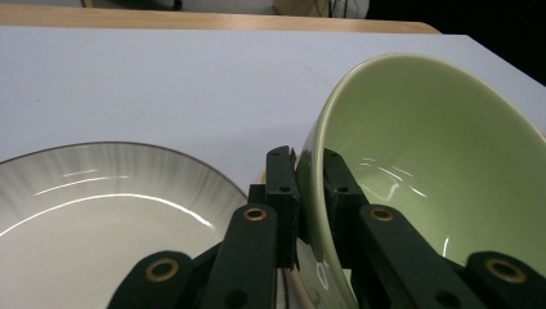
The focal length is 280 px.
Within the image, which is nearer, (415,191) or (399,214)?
(399,214)

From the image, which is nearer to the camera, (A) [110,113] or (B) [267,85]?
(A) [110,113]

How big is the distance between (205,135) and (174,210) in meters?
0.076

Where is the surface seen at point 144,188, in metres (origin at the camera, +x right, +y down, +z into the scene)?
(-0.079, 0.021, 0.172)

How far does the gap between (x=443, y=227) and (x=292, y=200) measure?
89 millimetres

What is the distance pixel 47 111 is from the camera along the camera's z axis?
0.209 meters

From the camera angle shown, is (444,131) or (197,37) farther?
(197,37)

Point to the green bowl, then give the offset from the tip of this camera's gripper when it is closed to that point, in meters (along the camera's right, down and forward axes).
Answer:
[438, 168], offset (0.065, 0.000, 0.014)

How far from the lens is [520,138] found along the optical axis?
9.8 cm

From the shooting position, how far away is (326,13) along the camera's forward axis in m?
1.540

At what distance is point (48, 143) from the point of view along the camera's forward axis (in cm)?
19.1

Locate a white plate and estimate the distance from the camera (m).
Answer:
(97, 219), 0.160 m

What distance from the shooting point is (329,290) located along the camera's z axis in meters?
0.069

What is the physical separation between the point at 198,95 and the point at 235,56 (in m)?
0.088

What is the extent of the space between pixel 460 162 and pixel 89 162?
0.193 meters

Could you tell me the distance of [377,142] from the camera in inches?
5.24

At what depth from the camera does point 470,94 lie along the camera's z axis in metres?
0.099

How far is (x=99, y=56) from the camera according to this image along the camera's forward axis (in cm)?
26.7

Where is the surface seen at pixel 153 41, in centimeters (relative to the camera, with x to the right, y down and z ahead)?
(-12.9, -12.3, 30.3)
